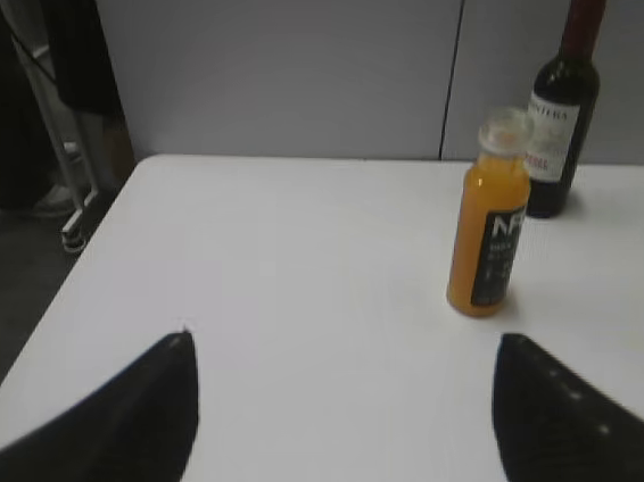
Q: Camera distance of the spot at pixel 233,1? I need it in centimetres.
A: 66.5 centimetres
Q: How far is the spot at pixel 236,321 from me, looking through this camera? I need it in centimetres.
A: 53.6 centimetres
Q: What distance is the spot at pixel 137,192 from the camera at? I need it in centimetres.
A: 73.1 centimetres
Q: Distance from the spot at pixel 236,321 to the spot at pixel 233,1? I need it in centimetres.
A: 38.5 centimetres
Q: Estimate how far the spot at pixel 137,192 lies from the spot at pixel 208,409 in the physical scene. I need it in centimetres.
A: 36.8 centimetres
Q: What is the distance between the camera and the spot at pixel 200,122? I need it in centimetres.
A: 76.9 centimetres
